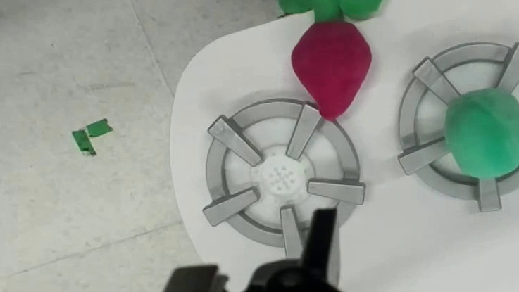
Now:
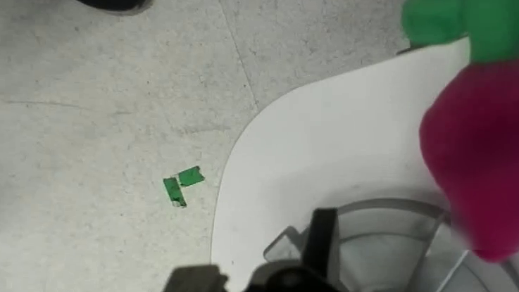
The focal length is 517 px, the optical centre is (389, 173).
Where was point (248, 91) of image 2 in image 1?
[149, 52]
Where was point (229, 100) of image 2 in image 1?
[132, 60]
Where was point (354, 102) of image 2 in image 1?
[253, 45]
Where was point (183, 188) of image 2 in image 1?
[92, 139]
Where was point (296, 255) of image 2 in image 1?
[225, 129]
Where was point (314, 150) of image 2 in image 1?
[231, 73]
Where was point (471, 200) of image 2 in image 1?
[316, 88]
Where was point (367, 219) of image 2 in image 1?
[264, 110]
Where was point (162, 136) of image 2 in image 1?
[69, 93]
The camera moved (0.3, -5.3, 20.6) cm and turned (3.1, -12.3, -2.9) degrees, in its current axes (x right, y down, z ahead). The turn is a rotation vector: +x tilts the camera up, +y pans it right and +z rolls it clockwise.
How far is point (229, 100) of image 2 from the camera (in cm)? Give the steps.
Match in image 1: (132, 60)
Lens distortion: small
With the camera's turn undone = (132, 60) rotated by (-3.1, 12.3, 2.9) degrees = (265, 87)
Shift in x = 265 - 229 = 36 px
Pixels from centre = 265 - 389 = -124 px
Depth = (focal length · move right - pixels from centre · move ahead) / shift = (517 · 0.3 - (-124) · 20.6) / 36 = (155.1 - (-2554.4)) / 36 = 2709.5 / 36 = 75.3 cm
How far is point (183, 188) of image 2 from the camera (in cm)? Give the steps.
Match in image 1: (92, 139)
Lens distortion: small
With the camera's turn undone = (92, 139) rotated by (-3.1, 12.3, 2.9) degrees = (227, 158)
Shift in x = 227 - 183 = 44 px
Pixels from centre = 227 - 389 = -162 px
Depth = (focal length · move right - pixels from centre · move ahead) / shift = (517 · 0.3 - (-162) · 20.6) / 44 = (155.1 - (-3337.2)) / 44 = 3492.3 / 44 = 79.4 cm
